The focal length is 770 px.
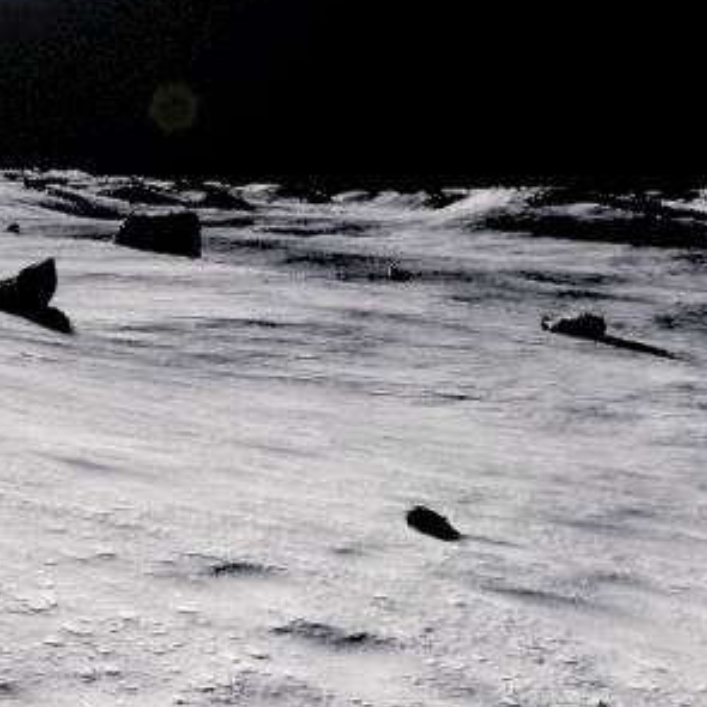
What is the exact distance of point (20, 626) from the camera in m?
3.53

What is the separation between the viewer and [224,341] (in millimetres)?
27029

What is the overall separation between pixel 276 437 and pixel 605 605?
7090 millimetres

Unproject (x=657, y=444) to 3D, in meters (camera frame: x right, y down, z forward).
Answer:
(6.52, 1.77, 19.12)

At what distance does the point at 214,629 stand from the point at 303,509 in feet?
12.6

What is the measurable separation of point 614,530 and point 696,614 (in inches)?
131

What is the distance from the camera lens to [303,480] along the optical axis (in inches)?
391

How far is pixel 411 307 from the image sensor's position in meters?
47.3

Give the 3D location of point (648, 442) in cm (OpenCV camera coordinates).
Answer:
(637, 173, 1925)

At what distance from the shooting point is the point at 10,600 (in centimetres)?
381

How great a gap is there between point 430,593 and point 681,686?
58.8 inches

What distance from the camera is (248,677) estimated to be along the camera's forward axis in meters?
3.67

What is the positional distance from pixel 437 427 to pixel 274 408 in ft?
11.2

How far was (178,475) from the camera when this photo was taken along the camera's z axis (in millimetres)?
8312

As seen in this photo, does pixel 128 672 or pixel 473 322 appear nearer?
pixel 128 672

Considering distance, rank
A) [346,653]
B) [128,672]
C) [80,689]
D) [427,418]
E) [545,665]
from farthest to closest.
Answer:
[427,418] > [545,665] > [346,653] > [128,672] > [80,689]

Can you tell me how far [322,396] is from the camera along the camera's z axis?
63.1ft

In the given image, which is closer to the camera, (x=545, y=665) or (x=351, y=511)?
(x=545, y=665)

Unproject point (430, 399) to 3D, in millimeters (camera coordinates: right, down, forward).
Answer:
(1829, 1016, 21313)

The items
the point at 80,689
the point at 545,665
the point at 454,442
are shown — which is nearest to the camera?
the point at 80,689

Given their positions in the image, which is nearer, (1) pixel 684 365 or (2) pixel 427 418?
(2) pixel 427 418

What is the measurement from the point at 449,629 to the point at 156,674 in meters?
2.13

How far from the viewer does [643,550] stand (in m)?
9.64
